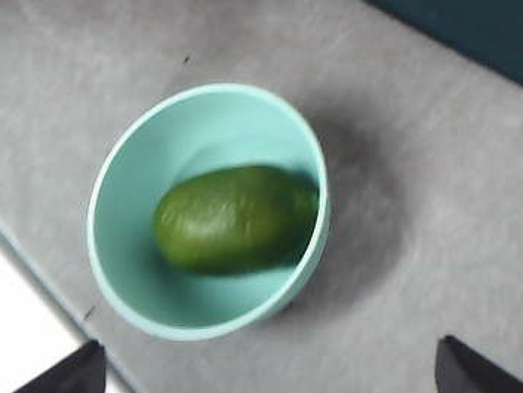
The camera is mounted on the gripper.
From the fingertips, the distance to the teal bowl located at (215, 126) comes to 23.6 cm.
